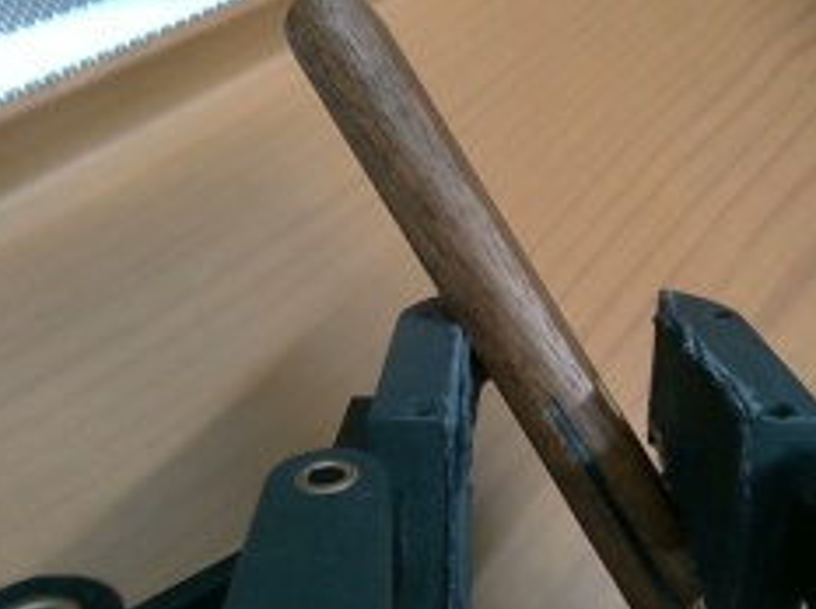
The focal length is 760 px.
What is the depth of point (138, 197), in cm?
13.1
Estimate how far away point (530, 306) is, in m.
0.088
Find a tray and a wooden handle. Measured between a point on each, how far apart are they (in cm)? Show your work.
Tray: at (82, 299), depth ≈ 11.8 cm
Wooden handle: at (369, 89), depth ≈ 8.6 cm
Gap in the image plane ≈ 5.6 cm
Depth gap = 11.8 - 8.6 = 3.2 cm
Distance = √(gap in the image plane² + depth gap²) = √(5.6² + 3.2²) = 6.4 cm
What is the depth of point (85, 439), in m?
0.108
